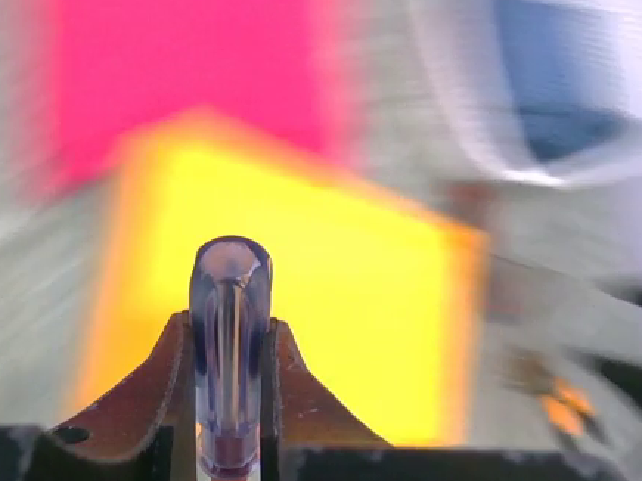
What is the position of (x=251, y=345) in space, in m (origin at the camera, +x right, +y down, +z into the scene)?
(-0.016, 0.024, 0.127)

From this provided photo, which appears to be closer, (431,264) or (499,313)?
(431,264)

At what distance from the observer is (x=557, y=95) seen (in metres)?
0.71

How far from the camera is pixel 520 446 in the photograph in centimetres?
63.8

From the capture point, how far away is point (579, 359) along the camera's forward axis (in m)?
0.72

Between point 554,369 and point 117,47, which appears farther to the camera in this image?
point 554,369

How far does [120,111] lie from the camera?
1.359 ft

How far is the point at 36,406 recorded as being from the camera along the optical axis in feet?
1.24

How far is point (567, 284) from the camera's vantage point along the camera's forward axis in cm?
73.4

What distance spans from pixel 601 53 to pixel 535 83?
0.17 metres

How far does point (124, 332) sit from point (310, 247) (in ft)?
0.40

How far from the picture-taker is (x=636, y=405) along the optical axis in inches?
18.14

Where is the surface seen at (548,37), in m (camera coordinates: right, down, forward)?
(0.268, -0.241, 0.722)

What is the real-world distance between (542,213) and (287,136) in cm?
38.6

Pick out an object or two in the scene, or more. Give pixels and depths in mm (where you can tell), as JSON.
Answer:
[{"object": "basket", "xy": [552, 67], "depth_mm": 716}, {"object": "clear-handled screwdriver", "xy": [230, 295]}, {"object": "pink cloth", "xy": [176, 37], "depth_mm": 451}, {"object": "box", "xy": [294, 303], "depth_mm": 337}]

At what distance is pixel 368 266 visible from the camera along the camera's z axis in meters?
0.37

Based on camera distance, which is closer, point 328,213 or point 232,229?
point 232,229

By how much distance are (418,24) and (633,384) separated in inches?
16.71
